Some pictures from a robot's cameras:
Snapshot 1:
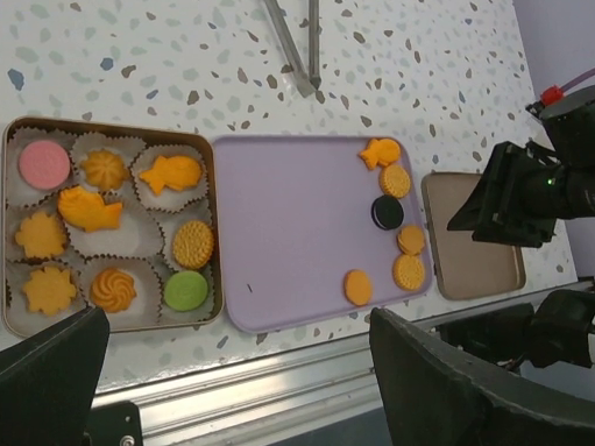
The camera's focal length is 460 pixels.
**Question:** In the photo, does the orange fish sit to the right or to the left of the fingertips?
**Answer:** left

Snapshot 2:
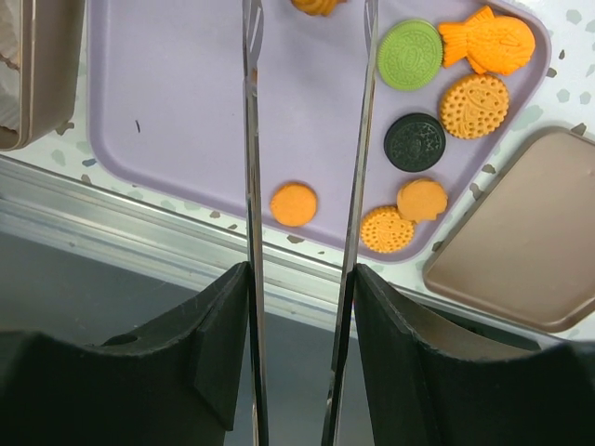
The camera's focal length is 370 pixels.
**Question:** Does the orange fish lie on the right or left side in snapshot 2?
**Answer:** right

